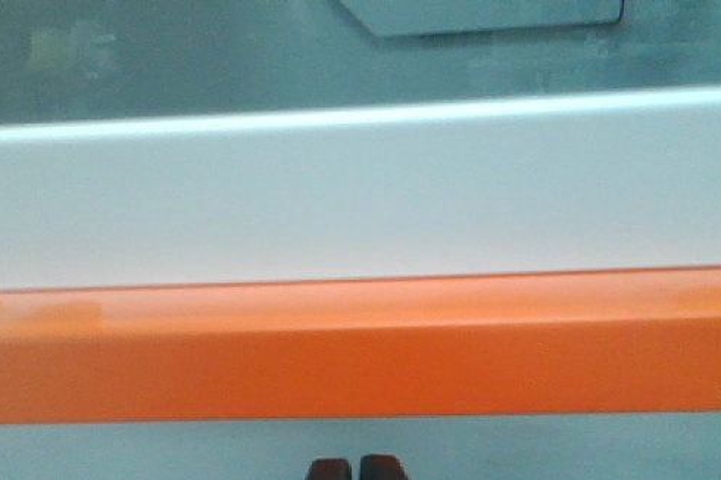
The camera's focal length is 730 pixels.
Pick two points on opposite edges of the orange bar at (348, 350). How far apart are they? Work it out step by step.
True size ≈ 3.1 cm
Opposite edges: (346, 281), (351, 415)
Size in pixels = sqrt((351 - 346)^2 + (415 - 281)^2) = 134 px
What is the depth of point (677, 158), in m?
0.148
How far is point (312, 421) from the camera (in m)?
0.179
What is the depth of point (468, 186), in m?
0.153
